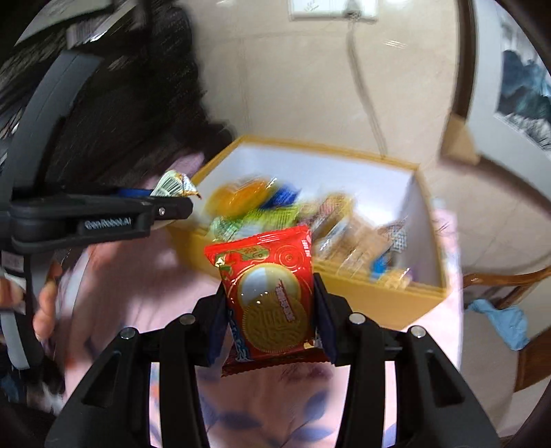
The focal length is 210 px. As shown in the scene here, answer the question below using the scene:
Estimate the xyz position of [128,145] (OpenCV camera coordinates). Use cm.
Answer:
(-35.2, -19.4, 40.1)

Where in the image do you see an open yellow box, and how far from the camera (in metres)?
[386, 296], 0.172 metres

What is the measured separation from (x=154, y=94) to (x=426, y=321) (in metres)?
0.743

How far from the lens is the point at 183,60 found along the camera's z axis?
1.144 feet

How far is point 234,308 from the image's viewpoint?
10.0 cm

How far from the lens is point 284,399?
183mm

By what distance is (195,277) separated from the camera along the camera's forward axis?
306 mm

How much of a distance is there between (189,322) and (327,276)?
5.16 inches

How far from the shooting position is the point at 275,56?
0.357 metres

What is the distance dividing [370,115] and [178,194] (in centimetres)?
41.5

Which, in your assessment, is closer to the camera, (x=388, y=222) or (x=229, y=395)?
(x=229, y=395)

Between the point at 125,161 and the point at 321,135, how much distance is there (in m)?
0.475

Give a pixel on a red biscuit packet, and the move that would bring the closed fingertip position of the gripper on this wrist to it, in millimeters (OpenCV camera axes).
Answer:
[272, 289], offset (-1, -5, -28)

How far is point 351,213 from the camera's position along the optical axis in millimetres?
332

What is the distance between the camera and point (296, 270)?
0.104 meters

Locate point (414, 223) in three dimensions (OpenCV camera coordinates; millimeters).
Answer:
(209, -4, 264)

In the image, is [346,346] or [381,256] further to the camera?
[381,256]

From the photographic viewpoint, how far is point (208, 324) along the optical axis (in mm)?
79

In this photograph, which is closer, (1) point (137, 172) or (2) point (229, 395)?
(2) point (229, 395)
